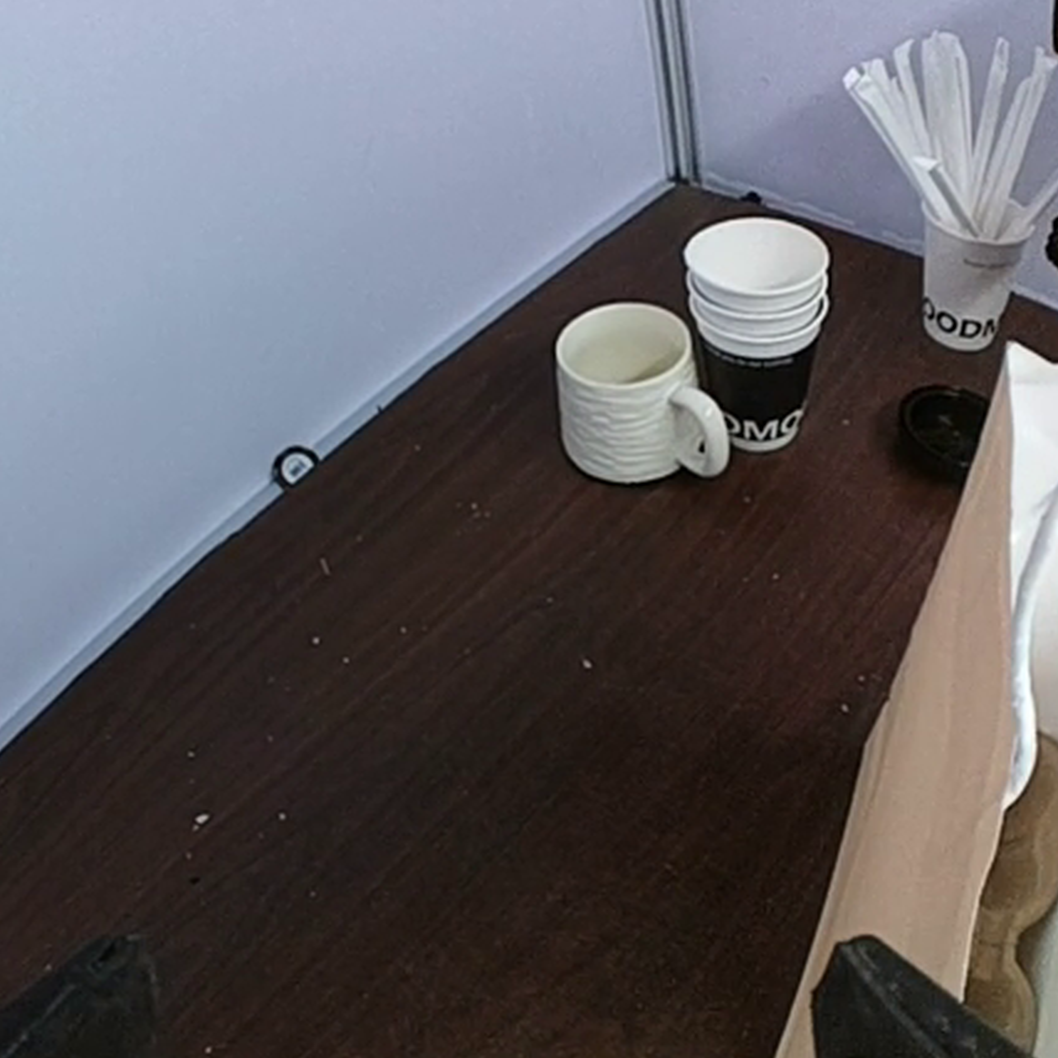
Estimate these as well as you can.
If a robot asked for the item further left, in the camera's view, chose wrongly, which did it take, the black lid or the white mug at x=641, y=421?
the black lid
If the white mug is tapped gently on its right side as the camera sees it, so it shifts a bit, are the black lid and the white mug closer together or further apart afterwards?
further apart
